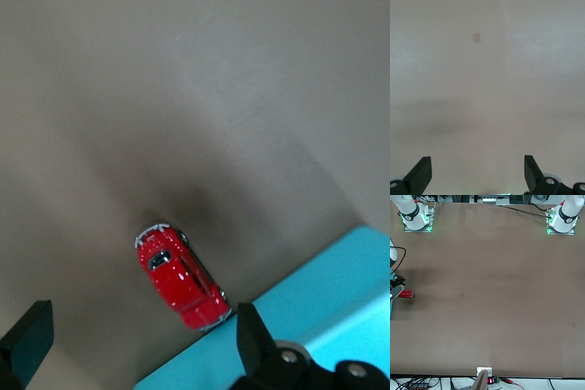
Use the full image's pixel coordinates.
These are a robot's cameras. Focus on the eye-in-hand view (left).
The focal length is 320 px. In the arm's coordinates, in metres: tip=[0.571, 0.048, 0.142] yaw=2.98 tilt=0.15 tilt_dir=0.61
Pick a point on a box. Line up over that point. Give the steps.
Box: at (329, 325)
Going straight down, the gripper lands at: (170, 230)
Gap right in the picture ≈ 0.112 m
Gap up in the picture ≈ -0.035 m
Picture right, in the arm's axes = (cos(yaw), sin(yaw)) = (cos(2.98), sin(2.98)) = (-0.987, 0.161)
Picture up, in the arm's axes = (-sin(yaw), cos(yaw)) = (-0.161, -0.987)
Move = gap right · picture right + gap up · picture up = 0.112 · (-0.987, 0.161) + (-0.035) · (-0.161, -0.987) = (-0.105, 0.053) m
Target = tip + move = (0.571, 0.048) + (-0.105, 0.053) = (0.466, 0.101) m
Distance to move = √((-0.105)² + 0.053²) = 0.118 m
Lined up already (within 0.02 m)? 0.118 ≥ 0.02, so no
